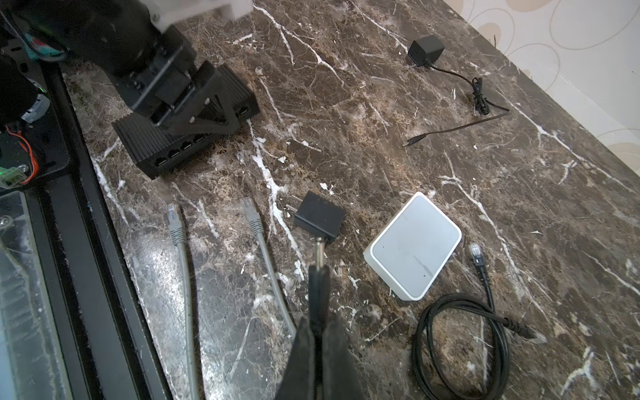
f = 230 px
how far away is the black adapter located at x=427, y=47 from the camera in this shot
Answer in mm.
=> The depth is 384 millimetres.
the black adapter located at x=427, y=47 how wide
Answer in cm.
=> Looks like 5.7 centimetres.
